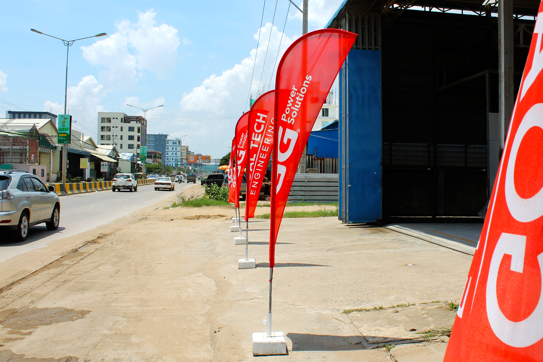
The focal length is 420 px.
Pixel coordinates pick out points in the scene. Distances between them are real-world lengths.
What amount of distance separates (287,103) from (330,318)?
8.04ft

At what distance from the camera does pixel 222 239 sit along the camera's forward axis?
10.8 m

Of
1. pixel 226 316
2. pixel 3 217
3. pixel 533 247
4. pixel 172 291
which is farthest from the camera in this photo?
pixel 3 217

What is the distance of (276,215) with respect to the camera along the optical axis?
4.37 m

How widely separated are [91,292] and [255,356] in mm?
3183

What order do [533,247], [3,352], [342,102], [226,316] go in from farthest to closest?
1. [342,102]
2. [226,316]
3. [3,352]
4. [533,247]

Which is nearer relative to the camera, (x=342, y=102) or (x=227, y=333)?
(x=227, y=333)

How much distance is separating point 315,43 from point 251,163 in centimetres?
450

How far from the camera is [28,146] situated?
43399 mm

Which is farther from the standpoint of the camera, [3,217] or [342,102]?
[342,102]

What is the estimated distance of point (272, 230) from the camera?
4.24 meters

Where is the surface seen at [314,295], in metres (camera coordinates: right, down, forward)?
(0.58, 1.53, 5.63)

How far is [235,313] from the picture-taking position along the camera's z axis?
199 inches

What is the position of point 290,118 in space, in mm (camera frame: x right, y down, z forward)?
(195, -631, 4226)

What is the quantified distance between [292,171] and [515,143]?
3128 millimetres

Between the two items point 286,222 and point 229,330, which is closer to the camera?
point 229,330

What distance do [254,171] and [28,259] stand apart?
4.75 meters

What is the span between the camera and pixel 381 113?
523 inches

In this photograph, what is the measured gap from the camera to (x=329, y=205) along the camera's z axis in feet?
70.0

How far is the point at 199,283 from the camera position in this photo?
650cm

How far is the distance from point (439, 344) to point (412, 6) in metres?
11.4

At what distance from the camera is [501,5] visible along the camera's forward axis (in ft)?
26.8

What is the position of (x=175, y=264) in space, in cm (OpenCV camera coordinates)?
(-177, 155, 790)
